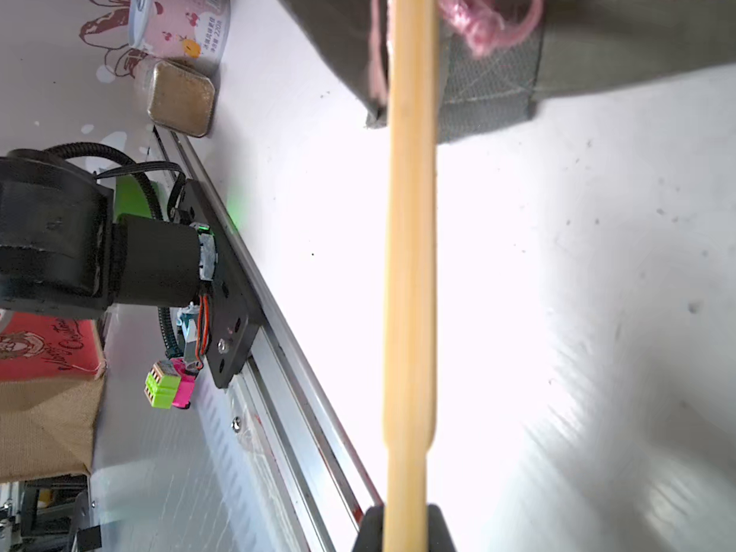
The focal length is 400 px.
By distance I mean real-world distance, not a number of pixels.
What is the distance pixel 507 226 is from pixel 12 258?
0.873 feet

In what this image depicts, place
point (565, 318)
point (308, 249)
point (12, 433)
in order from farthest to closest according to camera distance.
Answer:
point (12, 433)
point (308, 249)
point (565, 318)

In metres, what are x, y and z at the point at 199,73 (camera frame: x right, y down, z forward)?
(-0.150, -0.169, 0.387)

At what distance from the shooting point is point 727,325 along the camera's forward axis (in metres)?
0.089

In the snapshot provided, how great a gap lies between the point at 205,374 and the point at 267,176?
15.9 centimetres

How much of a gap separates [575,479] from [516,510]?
24 mm

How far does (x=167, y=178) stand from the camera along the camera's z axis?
445 mm

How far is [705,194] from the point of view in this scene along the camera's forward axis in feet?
0.313

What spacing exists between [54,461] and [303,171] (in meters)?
0.683

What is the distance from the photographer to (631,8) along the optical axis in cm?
11.2

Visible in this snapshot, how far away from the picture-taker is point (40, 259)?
0.247m

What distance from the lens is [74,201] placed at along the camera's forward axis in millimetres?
263

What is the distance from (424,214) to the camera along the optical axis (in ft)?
0.228

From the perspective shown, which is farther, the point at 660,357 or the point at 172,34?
the point at 172,34

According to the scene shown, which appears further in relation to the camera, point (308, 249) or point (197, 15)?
point (197, 15)

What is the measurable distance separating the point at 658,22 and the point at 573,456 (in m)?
0.117

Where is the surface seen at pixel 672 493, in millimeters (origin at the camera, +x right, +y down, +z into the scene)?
(78, 52, 93)

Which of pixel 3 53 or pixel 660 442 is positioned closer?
pixel 660 442

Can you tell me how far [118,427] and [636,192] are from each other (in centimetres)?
63.8

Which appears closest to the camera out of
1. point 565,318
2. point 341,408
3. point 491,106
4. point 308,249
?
point 565,318

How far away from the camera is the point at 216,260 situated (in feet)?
1.063

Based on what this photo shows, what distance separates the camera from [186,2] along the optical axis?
1.207 ft

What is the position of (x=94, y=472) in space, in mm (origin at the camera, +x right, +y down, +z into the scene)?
(-420, 287, 644)
